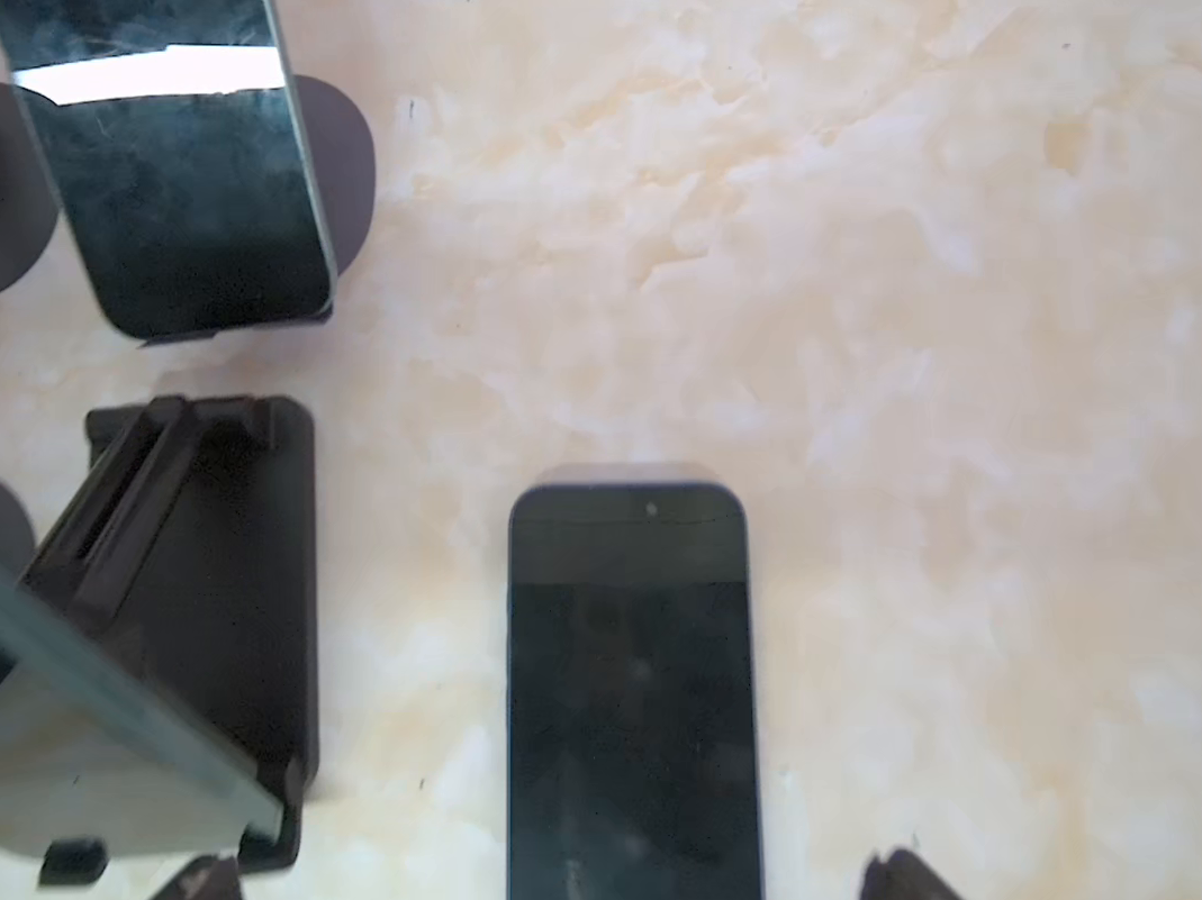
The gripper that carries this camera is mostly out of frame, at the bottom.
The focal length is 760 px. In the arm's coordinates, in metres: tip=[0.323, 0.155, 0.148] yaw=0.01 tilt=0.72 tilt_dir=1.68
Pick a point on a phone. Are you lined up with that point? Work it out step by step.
Phone: pixel (630, 783)
Going straight down, the gripper lands at: (575, 771)
Error right in the image ≈ 0.015 m
Error up in the image ≈ -0.003 m
Image right, in the arm's axes = (cos(yaw), sin(yaw)) = (cos(0.01), sin(0.01)) = (1.000, 0.010)
Image up, in the arm's axes = (-sin(yaw), cos(yaw)) = (-0.010, 1.000)
Move = error right × image right + error up × image up = 0.015 × (1.000, 0.010) + (-0.003) × (-0.010, 1.000) = (0.015, -0.003) m
Goal = tip + move = (0.323, 0.155) + (0.015, -0.003) = (0.338, 0.152) m
Distance to move = √(0.015² + (-0.003)²) = 0.015 m
Lined up (within 0.02 m)? 0.015 < 0.02, so yes
